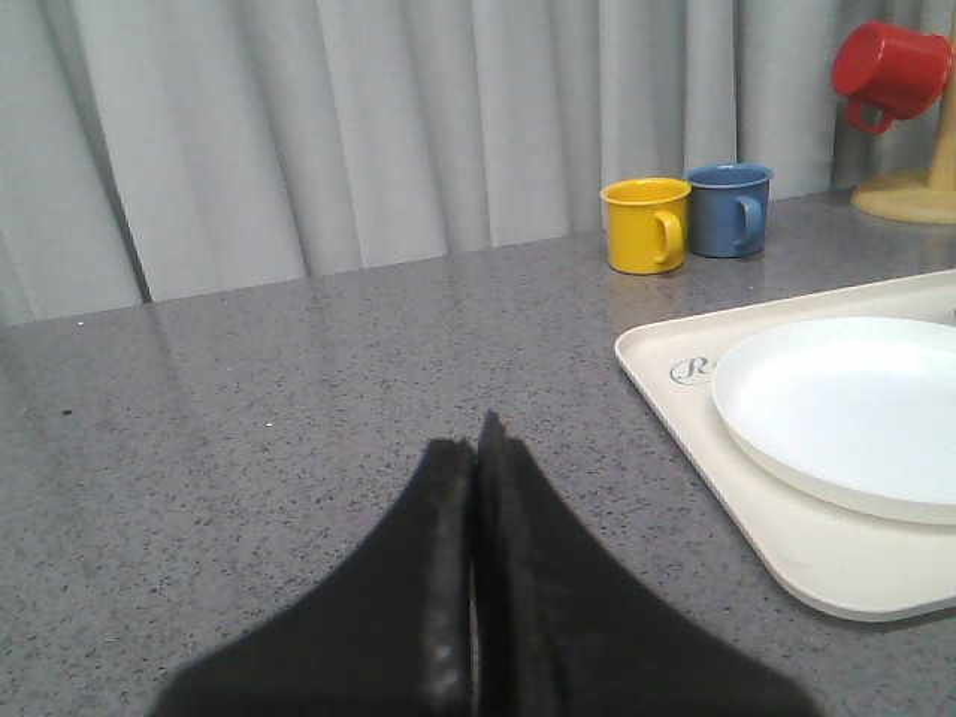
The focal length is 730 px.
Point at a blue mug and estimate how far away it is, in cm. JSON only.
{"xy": [732, 193], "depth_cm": 62.5}
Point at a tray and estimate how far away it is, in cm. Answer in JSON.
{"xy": [858, 566], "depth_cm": 31.6}
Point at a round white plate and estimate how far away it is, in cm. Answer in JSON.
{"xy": [841, 404], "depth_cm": 42.1}
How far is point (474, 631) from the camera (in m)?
0.178
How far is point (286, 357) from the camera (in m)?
0.581
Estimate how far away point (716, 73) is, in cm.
72.6
